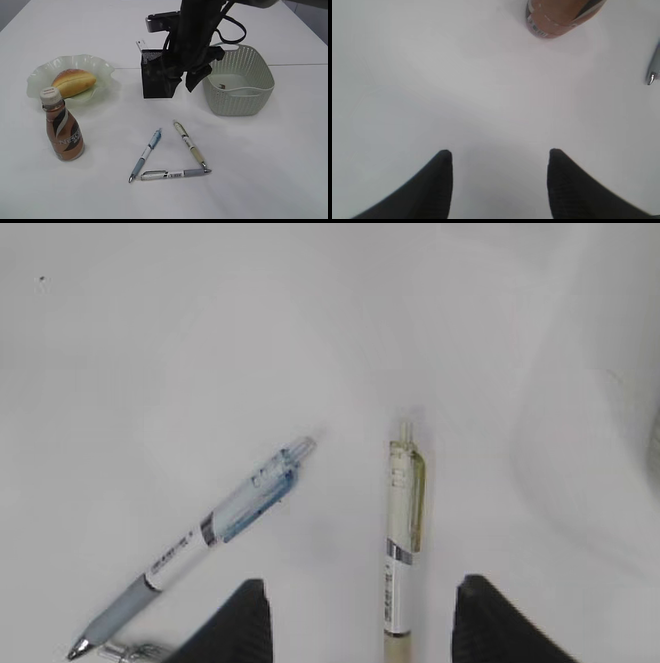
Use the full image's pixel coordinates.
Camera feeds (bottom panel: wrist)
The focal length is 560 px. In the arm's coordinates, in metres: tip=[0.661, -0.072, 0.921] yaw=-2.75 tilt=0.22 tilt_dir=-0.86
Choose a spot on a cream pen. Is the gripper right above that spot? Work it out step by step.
Cream pen: at (399, 566)
Spot straight below the gripper: (375, 470)
Error right in the image ≈ 0.011 m
Error up in the image ≈ -0.040 m
Image right, in the arm's axes = (cos(yaw), sin(yaw)) = (cos(-2.75), sin(-2.75)) = (-0.924, -0.382)
Image up, in the arm's axes = (-sin(yaw), cos(yaw)) = (0.382, -0.924)
Move = error right · image right + error up · image up = 0.011 · (-0.924, -0.382) + (-0.040) · (0.382, -0.924) = (-0.025, 0.033) m
New position = tip + move = (0.661, -0.072) + (-0.025, 0.033) = (0.636, -0.039) m
Distance to move = √((-0.025)² + 0.033²) = 0.041 m
Lined up (within 0.02 m)? 0.041 ≥ 0.02, so no
